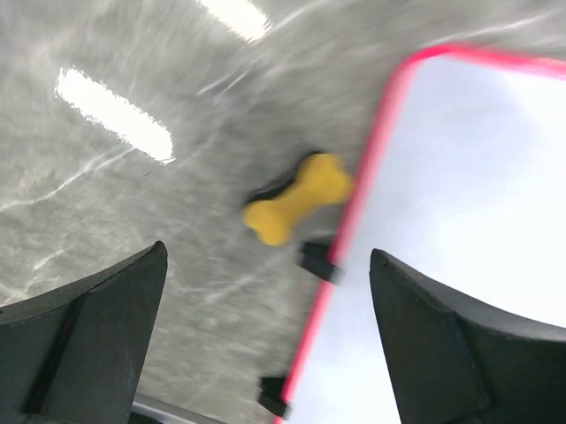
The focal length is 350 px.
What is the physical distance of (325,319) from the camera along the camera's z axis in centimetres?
27.2

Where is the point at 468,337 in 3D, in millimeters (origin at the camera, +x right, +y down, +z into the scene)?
(39, 26, 72)

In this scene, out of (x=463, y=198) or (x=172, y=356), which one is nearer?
(x=463, y=198)

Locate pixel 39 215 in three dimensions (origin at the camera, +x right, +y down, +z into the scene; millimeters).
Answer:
(-163, 1, 231)

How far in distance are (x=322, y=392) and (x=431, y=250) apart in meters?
0.153

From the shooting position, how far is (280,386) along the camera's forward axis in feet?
1.055

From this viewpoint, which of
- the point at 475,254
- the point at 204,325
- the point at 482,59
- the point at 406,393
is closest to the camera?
the point at 406,393

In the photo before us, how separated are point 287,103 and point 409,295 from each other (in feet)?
0.525

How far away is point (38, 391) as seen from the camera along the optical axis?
7.2 centimetres

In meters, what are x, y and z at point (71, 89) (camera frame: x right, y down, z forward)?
(-0.125, -0.074, 0.203)

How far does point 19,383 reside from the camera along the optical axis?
0.216 ft

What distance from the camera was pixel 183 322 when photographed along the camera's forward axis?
0.287 meters

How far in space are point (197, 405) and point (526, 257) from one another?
1.004ft

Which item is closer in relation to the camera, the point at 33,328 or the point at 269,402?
the point at 33,328

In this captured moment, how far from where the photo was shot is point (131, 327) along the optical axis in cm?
11.4

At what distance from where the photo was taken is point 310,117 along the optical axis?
0.232m

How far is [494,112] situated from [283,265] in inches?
6.98

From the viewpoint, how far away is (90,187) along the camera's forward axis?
228 millimetres

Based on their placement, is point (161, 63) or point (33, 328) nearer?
point (33, 328)

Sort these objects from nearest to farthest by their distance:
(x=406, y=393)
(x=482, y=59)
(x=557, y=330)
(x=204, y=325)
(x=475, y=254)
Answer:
(x=557, y=330) → (x=406, y=393) → (x=482, y=59) → (x=475, y=254) → (x=204, y=325)

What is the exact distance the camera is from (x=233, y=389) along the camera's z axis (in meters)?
0.329

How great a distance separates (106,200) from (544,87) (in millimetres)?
274

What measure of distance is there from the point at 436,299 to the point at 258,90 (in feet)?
0.571
